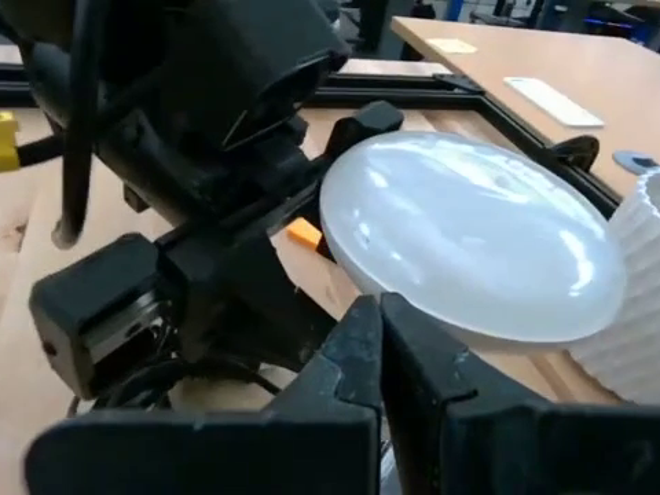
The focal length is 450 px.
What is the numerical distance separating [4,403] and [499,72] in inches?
34.36

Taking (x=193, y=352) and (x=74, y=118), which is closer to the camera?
(x=74, y=118)

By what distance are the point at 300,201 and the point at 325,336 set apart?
6.5cm

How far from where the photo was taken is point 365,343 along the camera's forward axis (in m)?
0.077

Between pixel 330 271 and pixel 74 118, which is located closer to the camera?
pixel 74 118

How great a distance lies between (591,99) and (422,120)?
0.408 metres

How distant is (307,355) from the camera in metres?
0.155

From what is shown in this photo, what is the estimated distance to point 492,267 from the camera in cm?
12.1

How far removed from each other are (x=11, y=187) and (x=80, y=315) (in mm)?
340

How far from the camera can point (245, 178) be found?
163 millimetres

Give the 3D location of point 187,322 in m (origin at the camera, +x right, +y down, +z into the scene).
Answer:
(-0.047, 0.025, 0.147)

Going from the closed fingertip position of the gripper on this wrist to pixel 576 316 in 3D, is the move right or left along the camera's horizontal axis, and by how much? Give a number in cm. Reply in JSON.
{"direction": "right", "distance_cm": 5.5}

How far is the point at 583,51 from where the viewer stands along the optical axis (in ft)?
3.479

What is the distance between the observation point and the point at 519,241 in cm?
12.9

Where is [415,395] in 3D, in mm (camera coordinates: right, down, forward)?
(14, 24, 71)

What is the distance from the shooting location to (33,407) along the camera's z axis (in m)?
0.239

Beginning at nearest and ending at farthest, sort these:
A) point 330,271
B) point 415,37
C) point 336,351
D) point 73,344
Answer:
point 336,351 < point 73,344 < point 330,271 < point 415,37

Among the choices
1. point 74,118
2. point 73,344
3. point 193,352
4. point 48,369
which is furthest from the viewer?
point 48,369

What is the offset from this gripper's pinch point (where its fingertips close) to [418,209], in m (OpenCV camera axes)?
(0.015, -0.029, 0.024)

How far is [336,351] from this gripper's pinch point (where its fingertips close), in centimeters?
3.7

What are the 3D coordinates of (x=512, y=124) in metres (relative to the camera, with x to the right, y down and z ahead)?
(0.244, -0.164, 0.583)

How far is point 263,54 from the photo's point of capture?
127mm

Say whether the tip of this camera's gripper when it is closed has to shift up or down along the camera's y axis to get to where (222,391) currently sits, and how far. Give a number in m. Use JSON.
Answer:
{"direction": "down", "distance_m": 0.067}

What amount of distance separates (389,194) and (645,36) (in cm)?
358.4

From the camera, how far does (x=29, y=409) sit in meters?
0.238

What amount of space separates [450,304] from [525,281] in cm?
2.4

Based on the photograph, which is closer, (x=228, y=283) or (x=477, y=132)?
(x=228, y=283)
